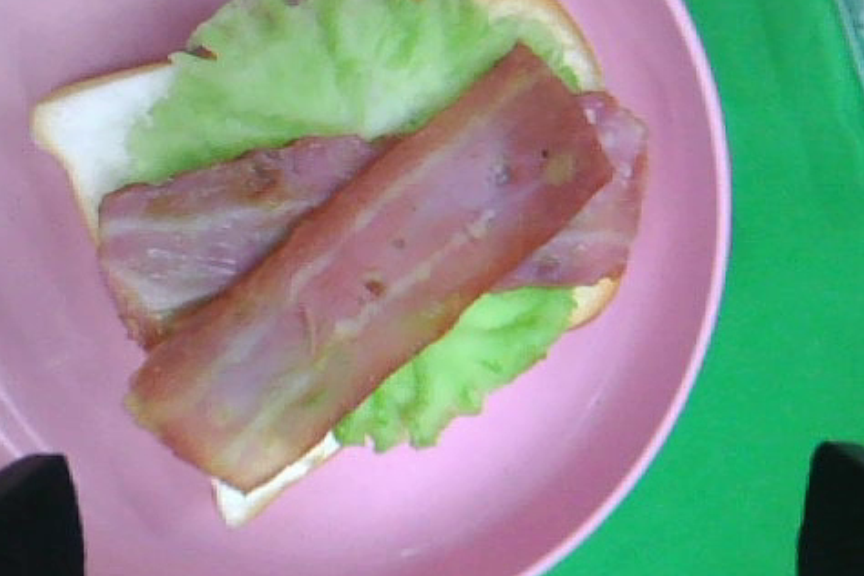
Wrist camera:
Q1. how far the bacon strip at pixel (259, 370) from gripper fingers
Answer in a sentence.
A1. The bacon strip at pixel (259, 370) sits 9.6 cm from the gripper's fingertips.

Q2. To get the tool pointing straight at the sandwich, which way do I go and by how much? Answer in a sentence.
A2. To point right at the sandwich, I need to shift 1.7 cm to the left and 1.5 cm up.

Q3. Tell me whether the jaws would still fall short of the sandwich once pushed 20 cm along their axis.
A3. No.

